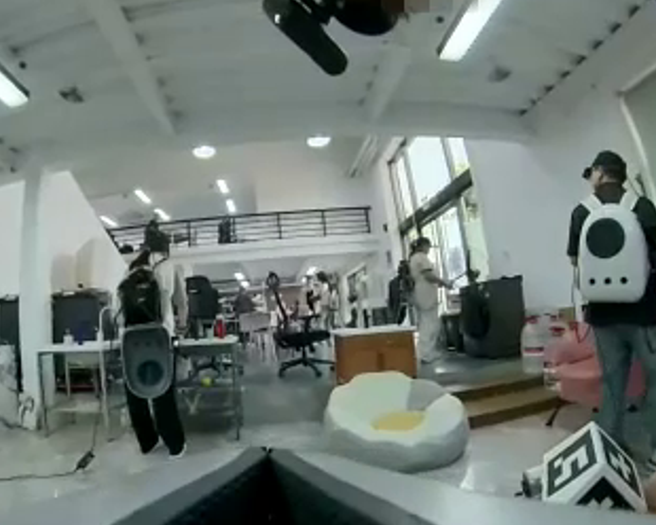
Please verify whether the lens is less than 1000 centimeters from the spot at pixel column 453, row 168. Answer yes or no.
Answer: Yes
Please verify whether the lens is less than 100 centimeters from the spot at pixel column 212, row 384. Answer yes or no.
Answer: No
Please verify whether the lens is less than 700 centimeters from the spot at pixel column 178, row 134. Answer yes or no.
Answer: Yes
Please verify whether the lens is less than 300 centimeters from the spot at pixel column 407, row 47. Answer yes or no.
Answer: Yes
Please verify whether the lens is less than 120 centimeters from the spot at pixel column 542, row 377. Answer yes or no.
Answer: No
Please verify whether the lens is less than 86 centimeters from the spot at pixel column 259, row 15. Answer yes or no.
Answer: No
